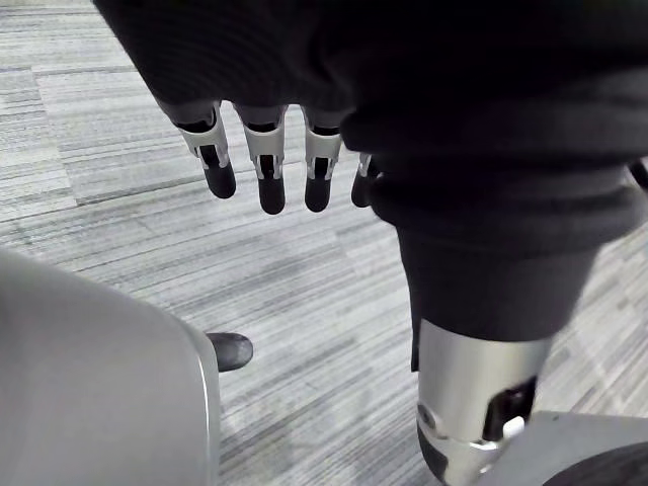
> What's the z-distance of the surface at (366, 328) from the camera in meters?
0.623
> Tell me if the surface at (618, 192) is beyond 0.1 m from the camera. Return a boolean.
false
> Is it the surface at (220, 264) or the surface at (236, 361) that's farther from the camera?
surface at (220, 264)
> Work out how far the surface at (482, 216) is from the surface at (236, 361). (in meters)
0.376
